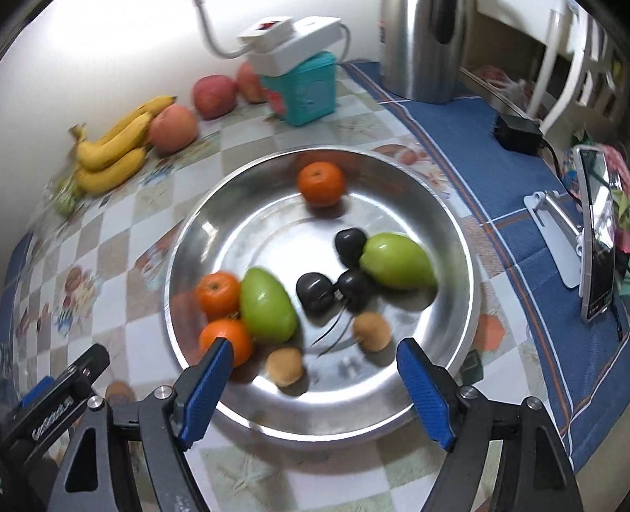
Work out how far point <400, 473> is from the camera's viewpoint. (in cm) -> approx. 11.9 centimeters
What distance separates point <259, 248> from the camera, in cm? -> approx. 21.4 centimeters
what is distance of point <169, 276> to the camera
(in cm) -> approx. 17.6 centimeters
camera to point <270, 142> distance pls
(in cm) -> approx. 27.9 centimeters
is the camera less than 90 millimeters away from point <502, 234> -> no
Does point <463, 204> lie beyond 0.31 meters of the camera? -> no
